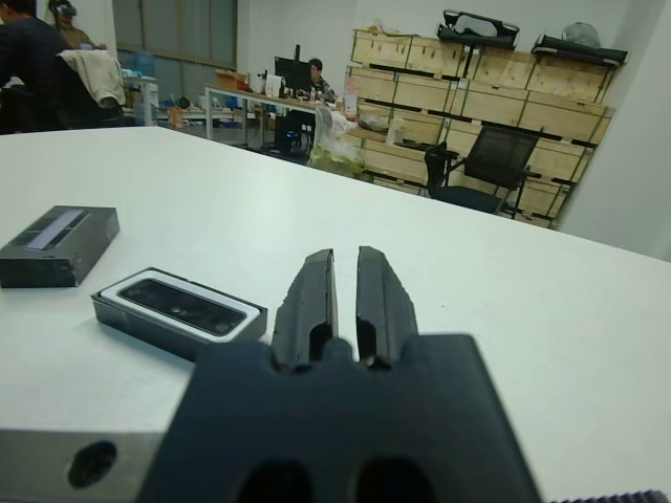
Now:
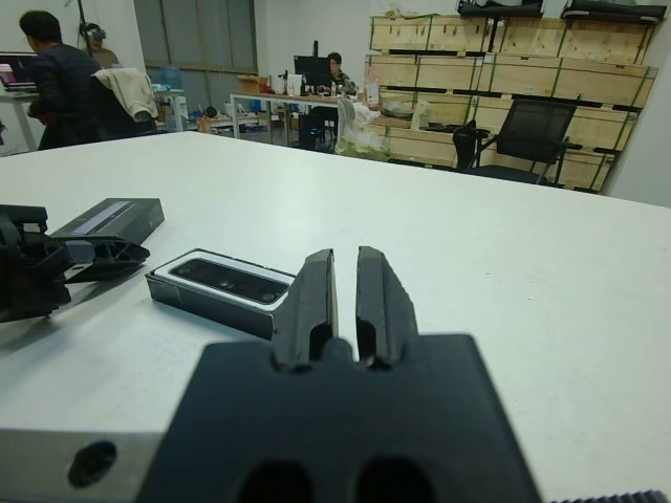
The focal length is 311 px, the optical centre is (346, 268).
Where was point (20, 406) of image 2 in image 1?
out of view
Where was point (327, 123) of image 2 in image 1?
[304, 127]
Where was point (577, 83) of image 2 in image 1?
[541, 116]
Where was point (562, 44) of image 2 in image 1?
[530, 78]
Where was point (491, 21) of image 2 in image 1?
[467, 48]
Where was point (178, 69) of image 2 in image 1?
[152, 56]
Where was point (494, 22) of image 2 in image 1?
[470, 50]
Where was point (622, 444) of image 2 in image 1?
[545, 488]
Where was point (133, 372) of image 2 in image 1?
[71, 405]
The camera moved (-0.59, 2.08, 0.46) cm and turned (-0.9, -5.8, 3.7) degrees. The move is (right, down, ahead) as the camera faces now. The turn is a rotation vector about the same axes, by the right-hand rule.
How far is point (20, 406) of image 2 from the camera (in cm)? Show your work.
In image 1: out of view, so can't triangulate
Estimated depth ≈ 14.6 cm
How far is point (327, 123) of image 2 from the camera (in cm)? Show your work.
In image 1: (304, 127)
Lens distortion: small
Corrected for the turn = (304, 127) rotated by (0.9, 5.8, -3.7) degrees = (326, 125)
Parallax in y = 125 − 123 = 2 px, too small to triangulate
Estimated depth ≈ 365.4 cm
